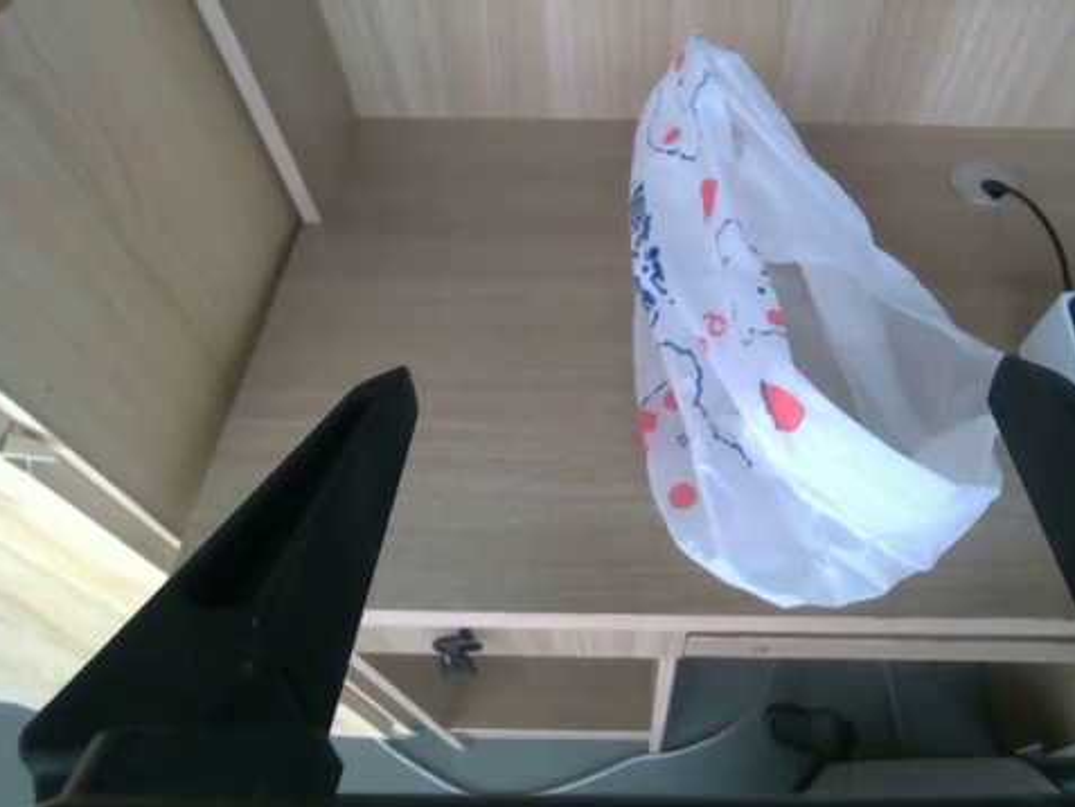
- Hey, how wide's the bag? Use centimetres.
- ~29.0 cm.
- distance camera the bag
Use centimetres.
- ~37.0 cm.
